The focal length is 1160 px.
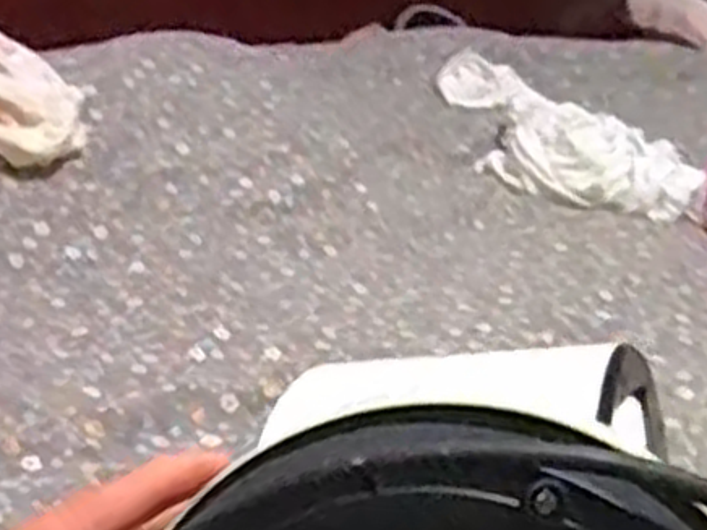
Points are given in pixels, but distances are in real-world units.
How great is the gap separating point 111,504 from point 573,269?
0.814m

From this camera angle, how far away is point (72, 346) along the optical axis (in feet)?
2.883

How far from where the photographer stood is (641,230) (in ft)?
3.844

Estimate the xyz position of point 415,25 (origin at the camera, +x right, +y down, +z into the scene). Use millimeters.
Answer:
(93, -354, 1772)

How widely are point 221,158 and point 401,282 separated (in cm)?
21.7

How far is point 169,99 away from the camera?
1.141m

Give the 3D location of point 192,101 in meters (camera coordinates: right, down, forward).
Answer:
(-0.156, -0.157, 1.151)

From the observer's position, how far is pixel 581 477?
0.298 metres

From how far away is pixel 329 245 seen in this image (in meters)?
1.047

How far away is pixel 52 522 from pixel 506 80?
1.320m

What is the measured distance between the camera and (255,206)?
1.059 meters

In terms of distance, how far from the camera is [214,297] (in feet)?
3.095

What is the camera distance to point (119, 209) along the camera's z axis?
1008 mm

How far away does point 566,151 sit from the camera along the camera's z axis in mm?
1263

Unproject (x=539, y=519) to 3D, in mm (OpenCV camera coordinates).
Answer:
(49, 67, 300)
